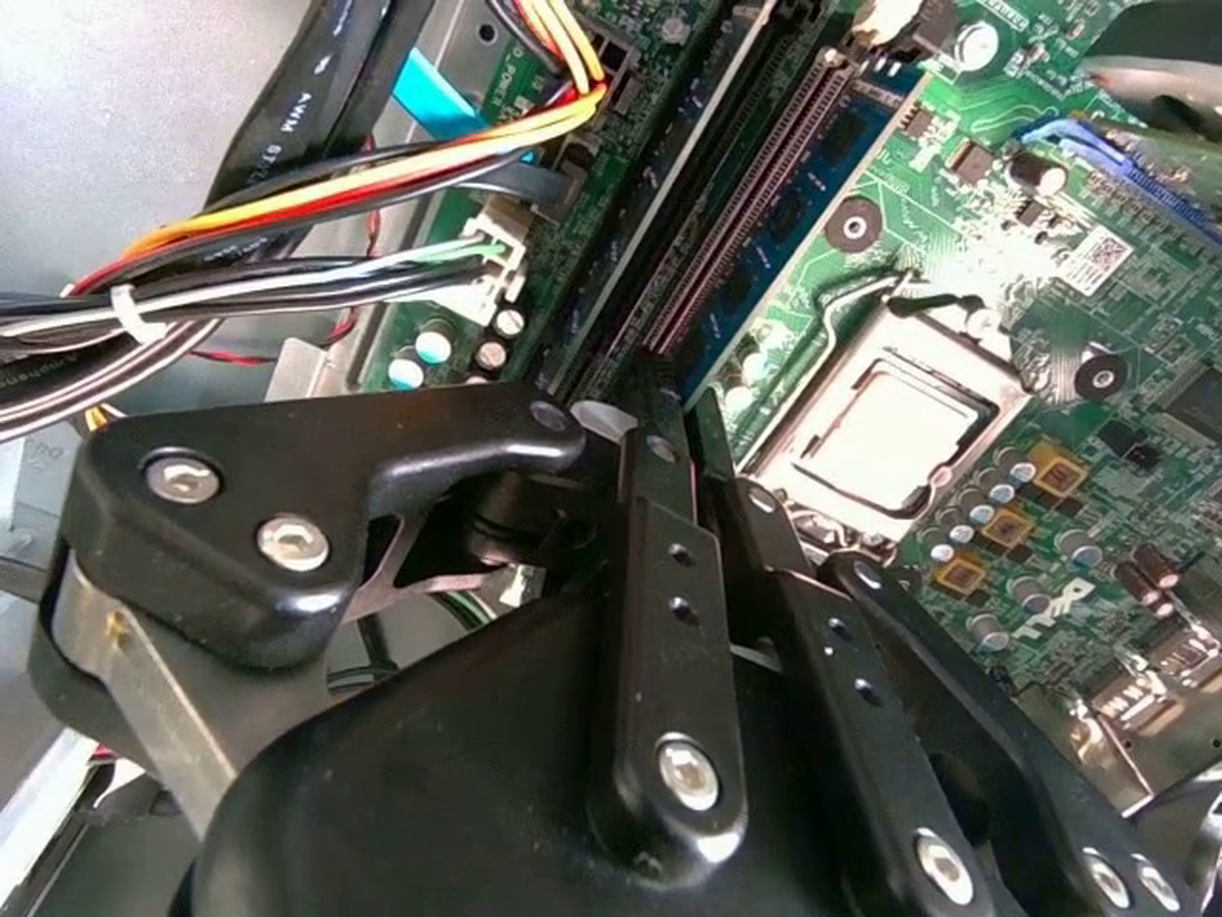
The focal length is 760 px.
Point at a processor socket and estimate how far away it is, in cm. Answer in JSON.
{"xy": [913, 400], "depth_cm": 17.8}
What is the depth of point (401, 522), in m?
0.097
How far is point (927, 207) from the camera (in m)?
0.159
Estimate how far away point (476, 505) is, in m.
0.111
